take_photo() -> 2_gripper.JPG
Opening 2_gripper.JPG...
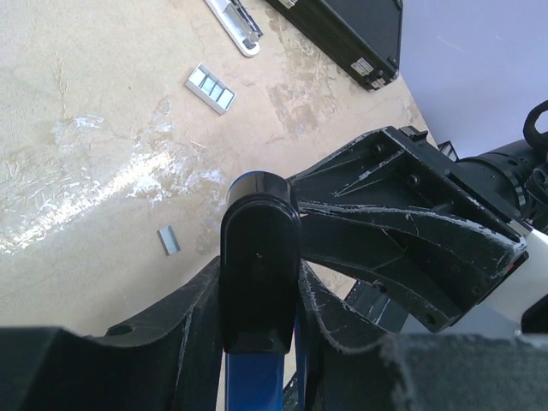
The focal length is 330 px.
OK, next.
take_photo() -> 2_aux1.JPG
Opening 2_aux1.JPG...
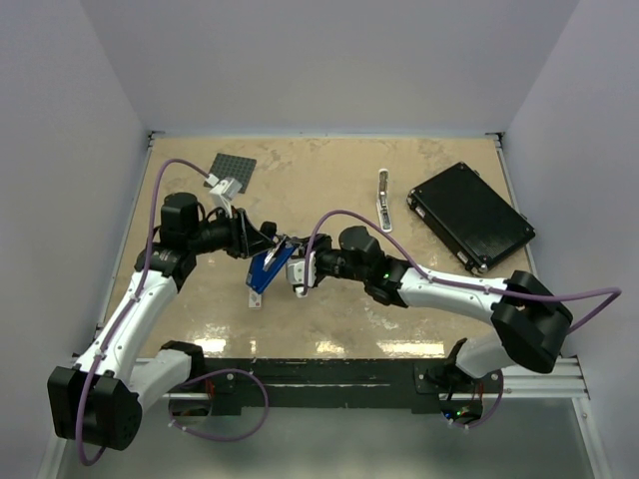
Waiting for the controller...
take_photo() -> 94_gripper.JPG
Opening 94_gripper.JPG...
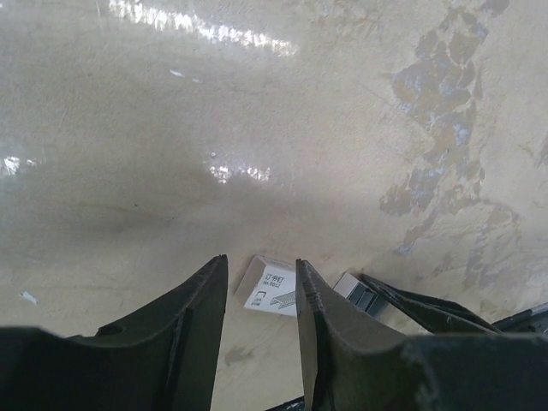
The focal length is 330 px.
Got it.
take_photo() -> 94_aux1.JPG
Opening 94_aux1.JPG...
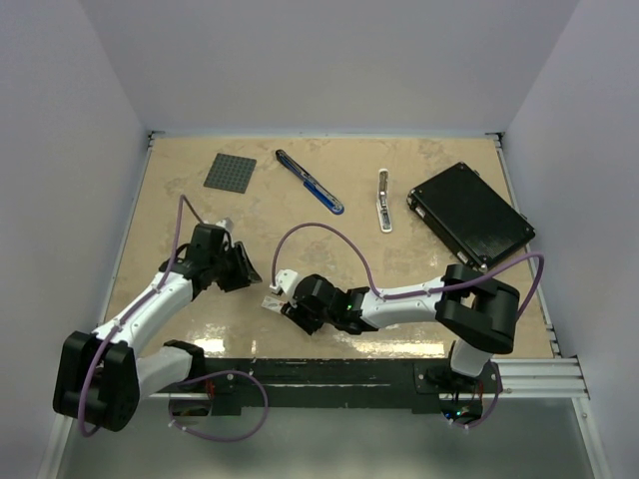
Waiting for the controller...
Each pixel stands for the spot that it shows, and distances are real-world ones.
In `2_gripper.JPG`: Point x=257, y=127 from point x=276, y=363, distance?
348 millimeters or so.
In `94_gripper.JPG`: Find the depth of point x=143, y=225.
Roughly 167 millimeters from the viewpoint.
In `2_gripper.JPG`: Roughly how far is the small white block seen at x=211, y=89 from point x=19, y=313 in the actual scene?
283 millimeters
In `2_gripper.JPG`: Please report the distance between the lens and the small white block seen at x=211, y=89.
I'd estimate 387 millimeters.
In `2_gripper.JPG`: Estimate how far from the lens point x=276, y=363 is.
The camera is 123 millimeters from point x=276, y=363.
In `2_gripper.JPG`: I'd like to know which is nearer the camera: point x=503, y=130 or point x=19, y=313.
It's point x=19, y=313.
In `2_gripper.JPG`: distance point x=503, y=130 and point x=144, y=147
Roughly 715 millimeters in a straight line.
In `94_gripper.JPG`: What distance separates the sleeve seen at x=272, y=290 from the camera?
The depth is 205 millimeters.
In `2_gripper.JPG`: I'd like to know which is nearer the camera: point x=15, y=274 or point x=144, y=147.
point x=15, y=274
